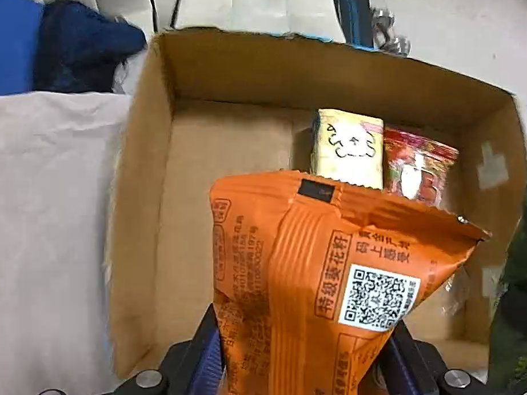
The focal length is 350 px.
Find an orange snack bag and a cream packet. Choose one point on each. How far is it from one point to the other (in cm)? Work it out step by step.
Orange snack bag: at (326, 288), depth ≈ 9.2 cm
Cream packet: at (349, 145), depth ≈ 30.9 cm
Gap across the image ≈ 9.0 cm
Depth gap = 30.9 - 9.2 = 21.7 cm
Straight-line distance = √(gap across the image² + depth gap²) = √(9.0² + 21.7²) = 23.5 cm
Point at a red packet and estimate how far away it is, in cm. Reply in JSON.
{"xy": [418, 168], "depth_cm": 33.0}
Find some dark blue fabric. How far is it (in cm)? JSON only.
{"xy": [86, 45], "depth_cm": 57.9}
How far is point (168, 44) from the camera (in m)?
0.253
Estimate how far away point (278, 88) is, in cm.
31.7
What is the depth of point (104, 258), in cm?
28.9
